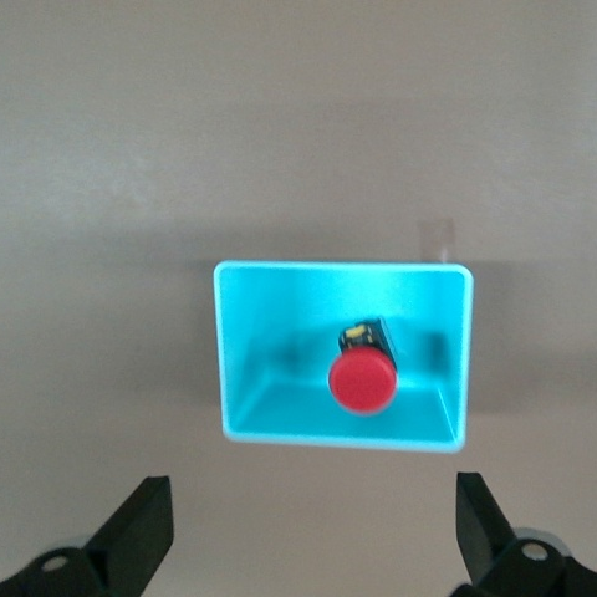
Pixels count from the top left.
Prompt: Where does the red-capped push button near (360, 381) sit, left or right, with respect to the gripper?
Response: right

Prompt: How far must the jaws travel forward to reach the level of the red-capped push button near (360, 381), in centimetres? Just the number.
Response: 10.5

